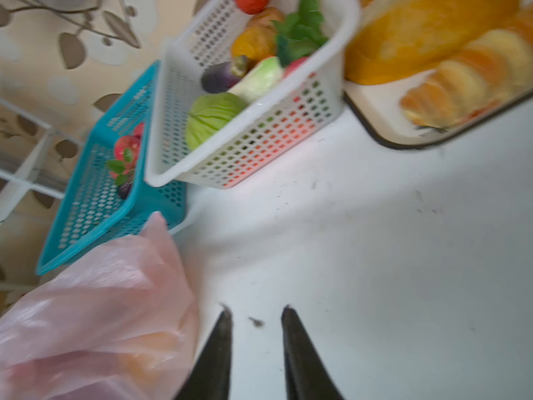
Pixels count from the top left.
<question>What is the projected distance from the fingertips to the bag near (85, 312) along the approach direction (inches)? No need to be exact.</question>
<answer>around 2 in</answer>
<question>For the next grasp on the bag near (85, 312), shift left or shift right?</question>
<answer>left</answer>
